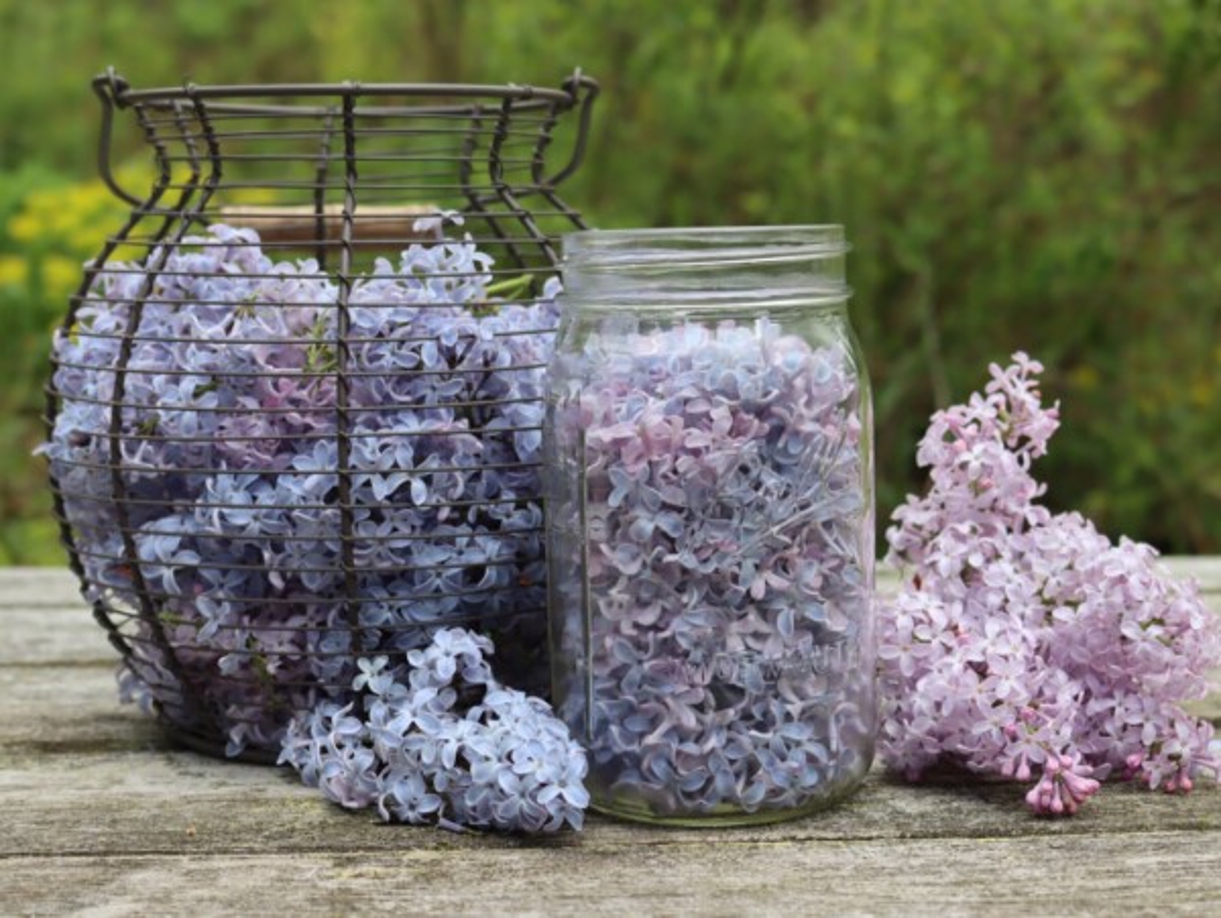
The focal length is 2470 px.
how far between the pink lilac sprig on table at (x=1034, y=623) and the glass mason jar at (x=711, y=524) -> 0.127 m
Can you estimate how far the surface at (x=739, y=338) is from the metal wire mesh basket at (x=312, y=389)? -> 0.136 m
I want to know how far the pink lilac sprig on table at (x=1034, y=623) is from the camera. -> 0.771 m
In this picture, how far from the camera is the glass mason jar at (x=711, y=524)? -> 0.705 m
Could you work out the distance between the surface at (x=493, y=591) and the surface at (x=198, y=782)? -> 0.111 m
